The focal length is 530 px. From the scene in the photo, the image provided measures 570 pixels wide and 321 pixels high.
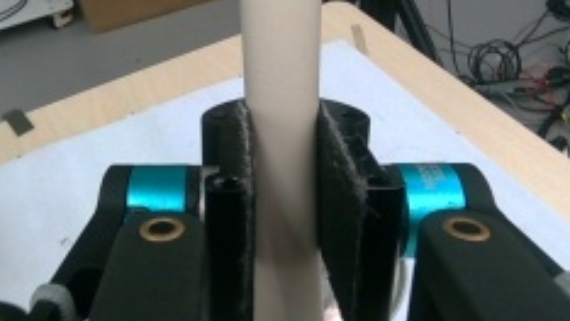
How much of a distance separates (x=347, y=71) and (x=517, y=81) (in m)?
1.159

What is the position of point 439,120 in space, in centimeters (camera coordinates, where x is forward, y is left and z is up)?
(52.3, -14.6, 3.9)

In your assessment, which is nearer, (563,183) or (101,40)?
(563,183)

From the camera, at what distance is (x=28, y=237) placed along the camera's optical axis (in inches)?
17.51

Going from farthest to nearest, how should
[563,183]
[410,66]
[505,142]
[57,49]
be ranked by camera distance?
[57,49] → [410,66] → [505,142] → [563,183]

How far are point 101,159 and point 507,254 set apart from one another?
0.488 meters

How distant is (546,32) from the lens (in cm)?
178.5

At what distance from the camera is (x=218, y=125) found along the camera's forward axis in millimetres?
94

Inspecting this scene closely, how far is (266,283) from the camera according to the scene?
0.107 meters

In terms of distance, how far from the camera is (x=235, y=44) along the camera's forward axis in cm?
65.6

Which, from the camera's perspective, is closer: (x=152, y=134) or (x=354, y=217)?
(x=354, y=217)

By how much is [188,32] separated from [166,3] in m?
0.186

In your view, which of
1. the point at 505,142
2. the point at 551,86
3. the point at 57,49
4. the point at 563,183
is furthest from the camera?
the point at 57,49

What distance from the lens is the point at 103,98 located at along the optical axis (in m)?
0.596

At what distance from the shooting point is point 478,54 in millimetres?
1687

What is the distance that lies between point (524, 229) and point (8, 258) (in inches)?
16.44

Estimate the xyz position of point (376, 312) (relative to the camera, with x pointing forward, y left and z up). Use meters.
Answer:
(0.084, -0.014, -0.023)

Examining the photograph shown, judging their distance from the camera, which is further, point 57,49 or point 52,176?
point 57,49

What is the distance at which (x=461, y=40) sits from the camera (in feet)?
5.889

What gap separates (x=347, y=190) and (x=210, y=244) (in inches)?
0.86

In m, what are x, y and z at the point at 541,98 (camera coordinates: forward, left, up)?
(1.526, -0.698, 0.174)

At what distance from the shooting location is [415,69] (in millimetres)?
594

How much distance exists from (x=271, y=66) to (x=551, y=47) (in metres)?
1.869
